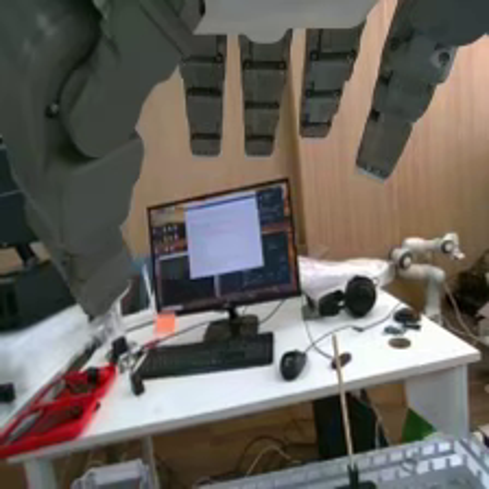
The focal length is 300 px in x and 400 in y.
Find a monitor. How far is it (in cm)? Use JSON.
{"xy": [228, 249], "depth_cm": 109.7}
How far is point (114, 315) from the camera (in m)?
1.200
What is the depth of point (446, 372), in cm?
76.1
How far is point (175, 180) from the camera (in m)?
2.586
